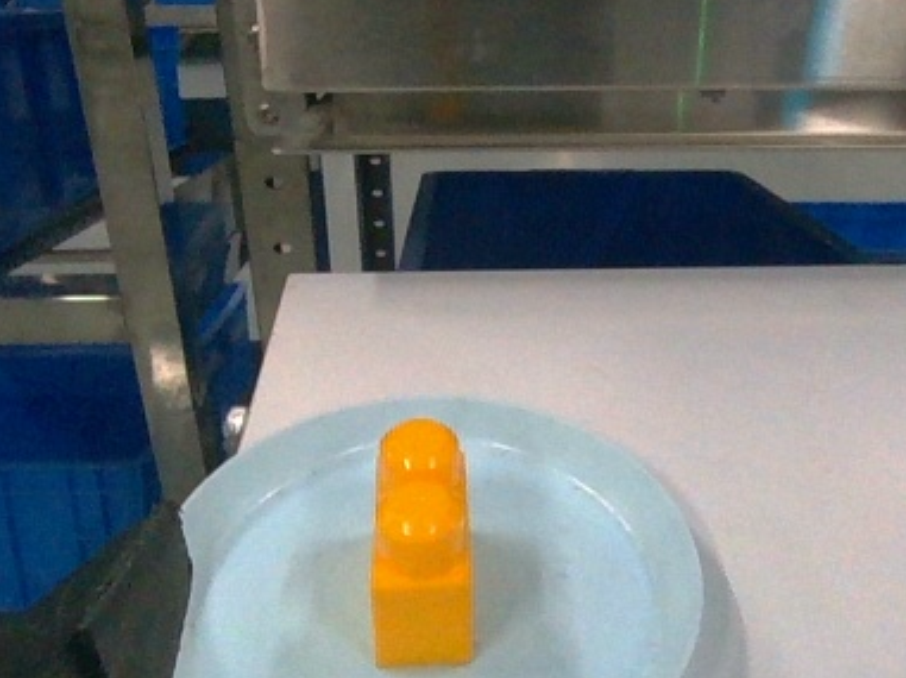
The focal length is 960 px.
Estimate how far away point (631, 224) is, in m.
1.005
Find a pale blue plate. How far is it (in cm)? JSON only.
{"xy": [590, 584], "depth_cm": 33.4}
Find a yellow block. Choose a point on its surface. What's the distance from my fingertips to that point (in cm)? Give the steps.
Where the fingertips would meet: pixel (571, 554), depth ≈ 10.0 cm
Yellow block: pixel (419, 565), depth ≈ 28.6 cm
Forward = object depth − fingertip depth = 28.6 − 10.0 = 18.6 cm
Right of the fingertips ≈ -2.9 cm
Down from the fingertips ≈ 4.5 cm
Straight-line distance = √(forward² + right² + down²) = √(18.6² + (-2.9)² + 4.5²) = 19.4 cm
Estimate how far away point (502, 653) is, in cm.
30.8
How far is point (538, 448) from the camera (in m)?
0.390
